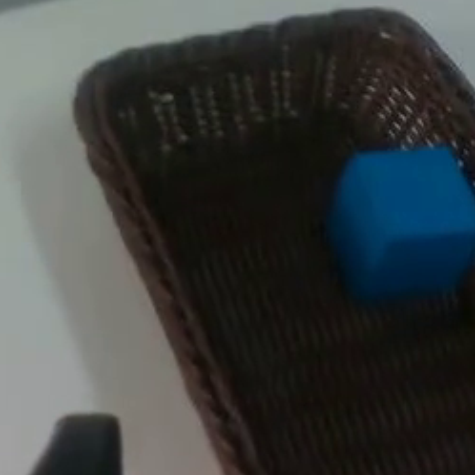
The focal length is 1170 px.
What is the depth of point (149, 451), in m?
0.51
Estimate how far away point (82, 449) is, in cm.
13.5
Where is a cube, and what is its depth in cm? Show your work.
Pixel: (405, 222)
Opposite edges: (400, 149), (413, 300)
Span in the image = √((413 − 400)² + (300 − 149)²) = 152 px
Physical span ≈ 7.0 cm
Depth = focal length × physical span ÷ span in the image = 1170 × 7.0 ÷ 152 = 53.9 cm
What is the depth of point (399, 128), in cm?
59.7
